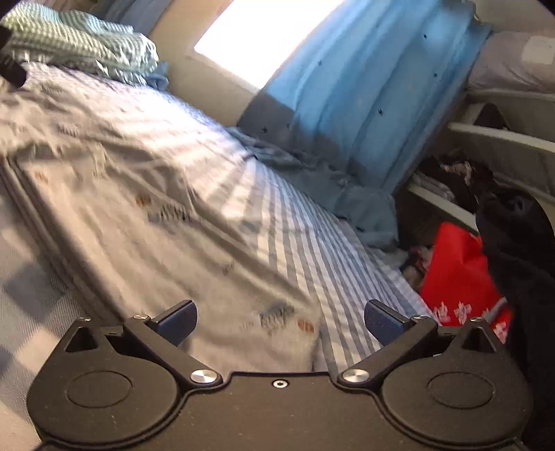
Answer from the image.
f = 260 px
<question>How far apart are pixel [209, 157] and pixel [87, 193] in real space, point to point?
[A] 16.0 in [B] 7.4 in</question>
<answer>[A]</answer>
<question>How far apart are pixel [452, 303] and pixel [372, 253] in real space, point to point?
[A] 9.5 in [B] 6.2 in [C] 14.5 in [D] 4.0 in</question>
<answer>[C]</answer>
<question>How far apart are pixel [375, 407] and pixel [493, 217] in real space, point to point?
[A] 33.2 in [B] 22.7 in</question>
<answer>[B]</answer>
